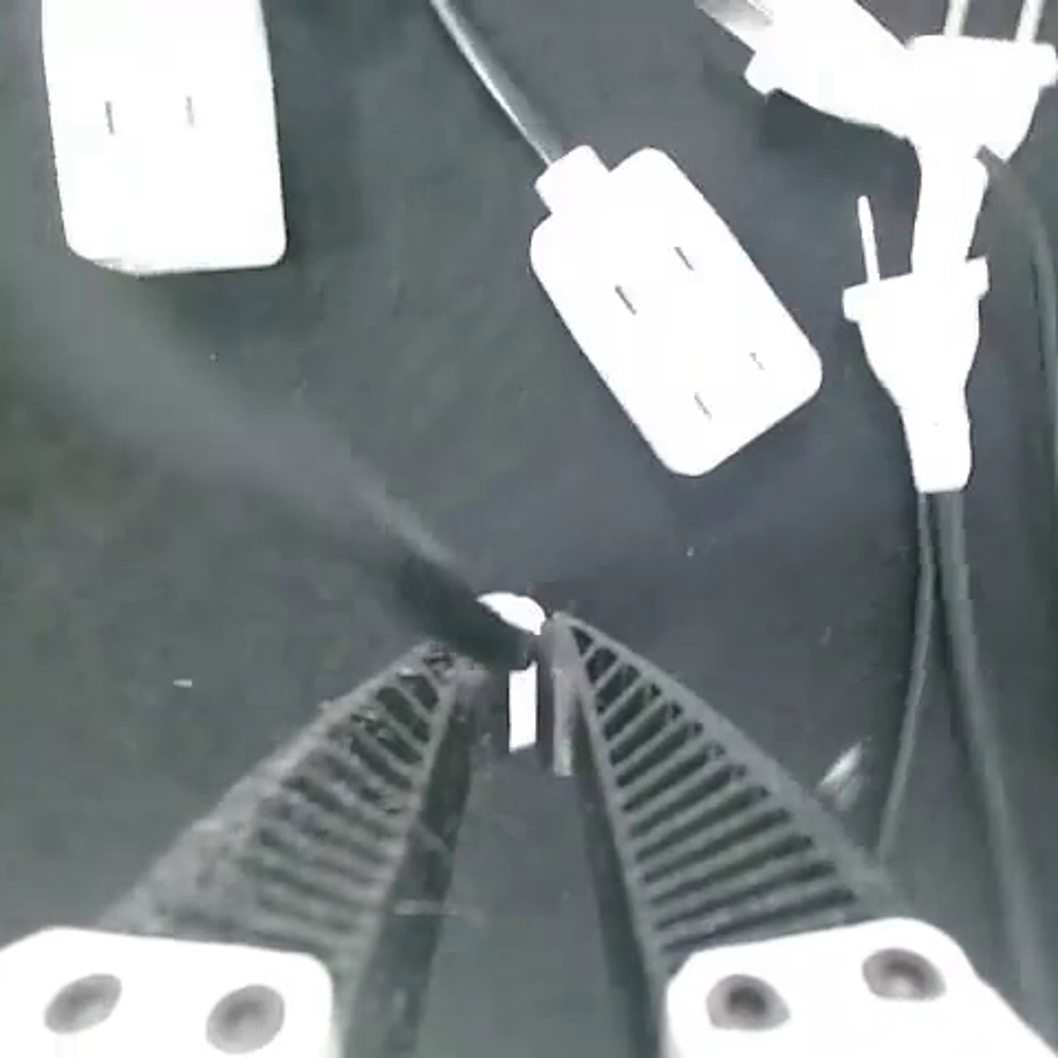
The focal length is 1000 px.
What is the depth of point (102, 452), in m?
0.17
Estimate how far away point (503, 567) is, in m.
0.18
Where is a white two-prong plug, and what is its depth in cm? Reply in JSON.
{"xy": [918, 318], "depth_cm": 17.3}
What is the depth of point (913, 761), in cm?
20.0
